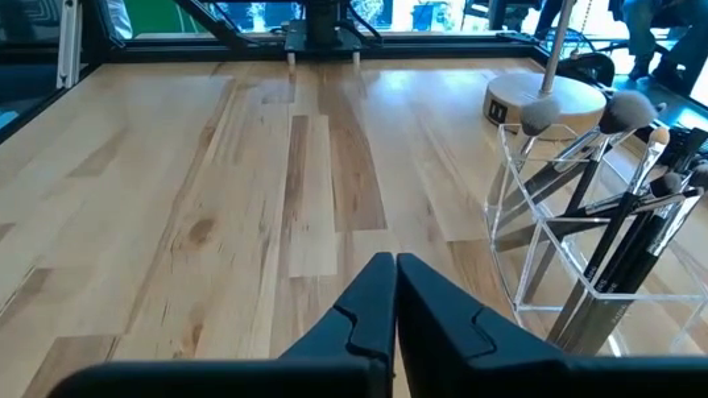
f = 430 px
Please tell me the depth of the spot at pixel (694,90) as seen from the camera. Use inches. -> 115.7 in
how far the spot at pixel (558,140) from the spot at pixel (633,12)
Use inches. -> 131.9 in
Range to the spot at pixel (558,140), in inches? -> 19.0 in
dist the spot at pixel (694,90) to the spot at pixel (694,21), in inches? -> 18.3 in
